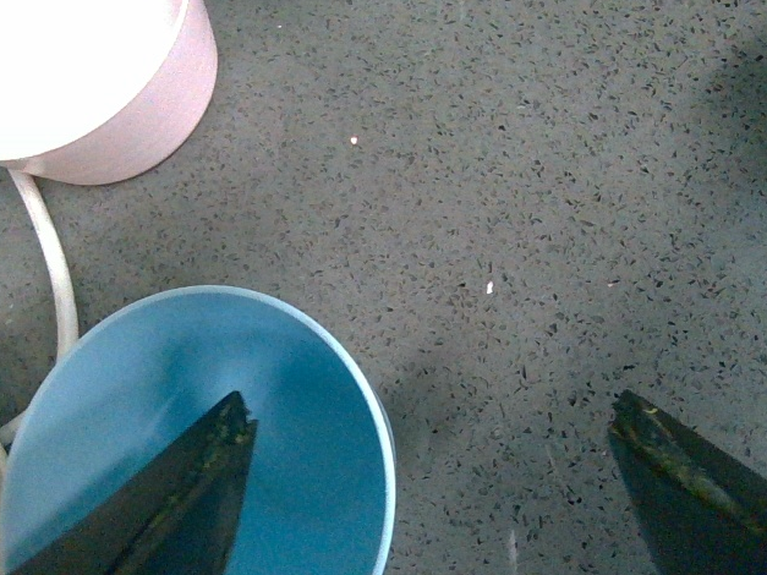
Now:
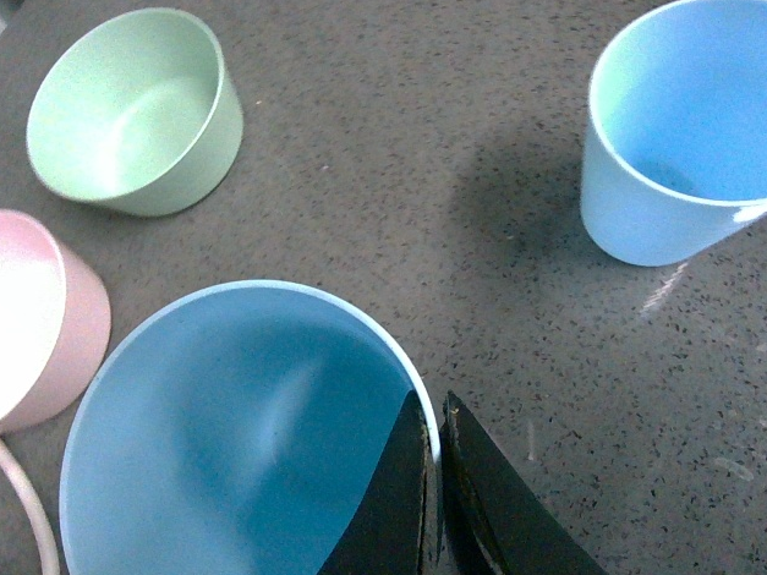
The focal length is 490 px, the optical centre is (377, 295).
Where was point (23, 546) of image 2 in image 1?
[38, 325]
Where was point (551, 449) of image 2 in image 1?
[765, 429]
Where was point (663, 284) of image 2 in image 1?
out of view
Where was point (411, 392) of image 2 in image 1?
on the gripper
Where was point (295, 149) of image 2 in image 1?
out of view
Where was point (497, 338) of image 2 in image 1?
[730, 268]
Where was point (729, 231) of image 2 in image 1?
out of view
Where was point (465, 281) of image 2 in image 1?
[706, 184]
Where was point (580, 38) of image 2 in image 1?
out of view
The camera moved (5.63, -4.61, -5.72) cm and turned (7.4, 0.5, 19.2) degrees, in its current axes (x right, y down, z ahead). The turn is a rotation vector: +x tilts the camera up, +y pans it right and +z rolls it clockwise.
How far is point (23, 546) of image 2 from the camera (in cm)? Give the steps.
Match in image 1: (38, 325)
Lens distortion: small
With the camera's turn undone = (38, 325) rotated by (-7.4, -0.5, -19.2) degrees = (61, 504)
Disparity in y = 504 - 546 = -42 px
Pixels from centre = 504 - 295 = 209 px
Depth = (focal length * move down - pixels from centre * move ahead) / disparity = (490 * (-4.61) - 209 * (-5.72)) / (-42) = (-2258.9 - (-1195.48)) / (-42) = -1063.42 / (-42) = 25.3 cm
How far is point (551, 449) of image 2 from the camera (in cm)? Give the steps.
Match in image 1: (765, 429)
Lens distortion: small
With the camera's turn undone = (765, 429) rotated by (-7.4, -0.5, -19.2) degrees = (802, 357)
Disparity in x = 802 - 551 = 251 px
Pixels from centre = 802 - 377 = 425 px
Depth = (focal length * move right - pixels from centre * move ahead) / disparity = (490 * 5.63 - 425 * (-5.72)) / 251 = (2758.7 - (-2431)) / 251 = 5189.7 / 251 = 20.7 cm
